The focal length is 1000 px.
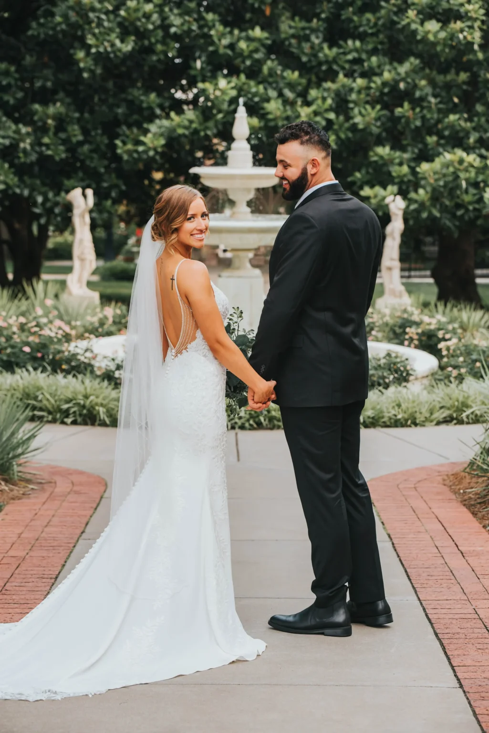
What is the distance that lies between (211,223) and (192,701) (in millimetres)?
8249

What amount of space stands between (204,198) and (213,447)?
113 centimetres

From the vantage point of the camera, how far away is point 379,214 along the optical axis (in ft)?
55.3

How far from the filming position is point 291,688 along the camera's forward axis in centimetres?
376

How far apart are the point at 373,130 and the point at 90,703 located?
43.5 feet

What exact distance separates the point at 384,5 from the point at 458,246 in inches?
194

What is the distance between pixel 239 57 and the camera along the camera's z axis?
16.2 metres

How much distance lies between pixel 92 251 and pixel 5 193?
5.64ft

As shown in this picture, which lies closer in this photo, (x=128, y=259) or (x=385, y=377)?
(x=385, y=377)

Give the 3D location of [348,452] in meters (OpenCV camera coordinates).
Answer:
(0.46, 0.38, 4.42)

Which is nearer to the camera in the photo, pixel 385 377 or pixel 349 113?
pixel 385 377

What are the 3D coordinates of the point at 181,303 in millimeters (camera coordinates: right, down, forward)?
(-265, -262, 4156)

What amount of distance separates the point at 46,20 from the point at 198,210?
13.2 m

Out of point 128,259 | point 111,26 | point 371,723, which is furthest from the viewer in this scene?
point 128,259

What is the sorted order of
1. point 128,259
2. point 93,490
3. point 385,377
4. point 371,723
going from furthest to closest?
point 128,259
point 385,377
point 93,490
point 371,723

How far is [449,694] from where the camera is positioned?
371 centimetres

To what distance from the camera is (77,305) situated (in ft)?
47.6

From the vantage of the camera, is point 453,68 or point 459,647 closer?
point 459,647

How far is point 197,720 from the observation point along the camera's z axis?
348 cm

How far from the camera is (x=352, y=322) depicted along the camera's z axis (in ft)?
13.9

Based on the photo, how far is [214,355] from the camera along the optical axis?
4250 mm

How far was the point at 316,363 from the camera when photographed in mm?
4191

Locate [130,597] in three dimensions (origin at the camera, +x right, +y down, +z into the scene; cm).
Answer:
(-47, 94, 406)
